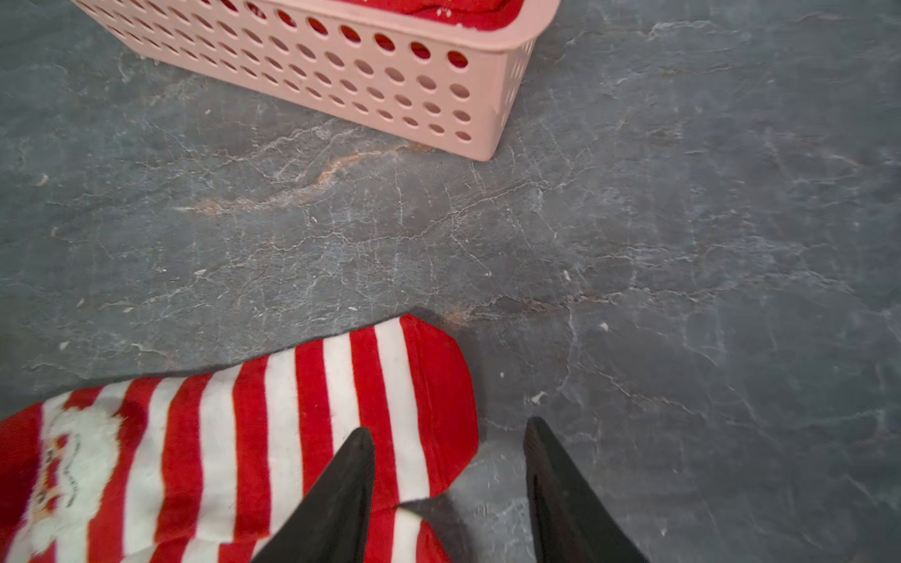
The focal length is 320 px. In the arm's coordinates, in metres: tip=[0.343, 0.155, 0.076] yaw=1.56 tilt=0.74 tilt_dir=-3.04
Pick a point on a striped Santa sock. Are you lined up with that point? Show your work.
Striped Santa sock: pixel (155, 470)
Going straight down, the gripper lands at: (456, 420)
Error right in the picture: about -0.150 m
Error up in the picture: about -0.025 m
Picture right, in the arm's axes = (cos(yaw), sin(yaw)) = (cos(1.56), sin(1.56)) = (0.011, 1.000)
Picture up, in the arm's axes = (-sin(yaw), cos(yaw)) = (-1.000, 0.011)
Move = error right * picture right + error up * picture up = -0.150 * (0.011, 1.000) + (-0.025) * (-1.000, 0.011) = (0.023, -0.150) m
Target = tip + move = (0.343, 0.155) + (0.023, -0.150) = (0.366, 0.005) m
Distance to move = sqrt(0.023^2 + (-0.150)^2) = 0.152 m
Lined up (within 0.02 m)? 0.152 >= 0.02, so no
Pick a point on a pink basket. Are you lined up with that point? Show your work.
Pink basket: pixel (420, 79)
Going straight down, the gripper lands at: (456, 420)
Error right in the picture: about -0.012 m
Error up in the picture: about 0.137 m
Picture right, in the arm's axes = (cos(yaw), sin(yaw)) = (cos(1.56), sin(1.56)) = (0.011, 1.000)
Picture up, in the arm's axes = (-sin(yaw), cos(yaw)) = (-1.000, 0.011)
Move = error right * picture right + error up * picture up = -0.012 * (0.011, 1.000) + 0.137 * (-1.000, 0.011) = (-0.137, -0.010) m
Target = tip + move = (0.343, 0.155) + (-0.137, -0.010) = (0.206, 0.145) m
Distance to move = sqrt((-0.137)^2 + (-0.010)^2) = 0.137 m
Lined up (within 0.02 m)? 0.137 >= 0.02, so no
